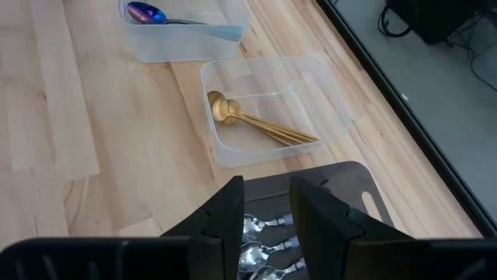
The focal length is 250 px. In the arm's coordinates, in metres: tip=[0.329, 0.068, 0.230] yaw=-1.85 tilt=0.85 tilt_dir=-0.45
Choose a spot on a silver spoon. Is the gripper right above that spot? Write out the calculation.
Silver spoon: pixel (256, 252)
Spot straight below the gripper: (218, 241)
Gap right in the image ≈ 0.048 m
Gap up in the image ≈ -0.013 m
Image right, in the arm's axes = (cos(yaw), sin(yaw)) = (cos(-1.85), sin(-1.85)) = (-0.276, -0.961)
Image up, in the arm's axes = (-sin(yaw), cos(yaw)) = (0.961, -0.276)
Move = gap right × image right + gap up × image up = 0.048 × (-0.276, -0.961) + (-0.013) × (0.961, -0.276) = (-0.026, -0.043) m
Goal = tip + move = (0.329, 0.068) + (-0.026, -0.043) = (0.303, 0.025) m
Distance to move = √((-0.026)² + (-0.043)²) = 0.050 m
Lined up (within 0.02 m)? 0.050 ≥ 0.02, so no
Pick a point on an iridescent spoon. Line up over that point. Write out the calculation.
Iridescent spoon: pixel (147, 14)
Spot straight below the gripper: (218, 241)
Gap right in the image ≈ -0.147 m
Gap up in the image ≈ 0.363 m
Image right, in the arm's axes = (cos(yaw), sin(yaw)) = (cos(-1.85), sin(-1.85)) = (-0.276, -0.961)
Image up, in the arm's axes = (-sin(yaw), cos(yaw)) = (0.961, -0.276)
Move = gap right × image right + gap up × image up = -0.147 × (-0.276, -0.961) + 0.363 × (0.961, -0.276) = (0.389, 0.041) m
Goal = tip + move = (0.329, 0.068) + (0.389, 0.041) = (0.718, 0.109) m
Distance to move = √(0.389² + 0.041²) = 0.391 m
Already lined up (within 0.02 m)? 0.391 ≥ 0.02, so no
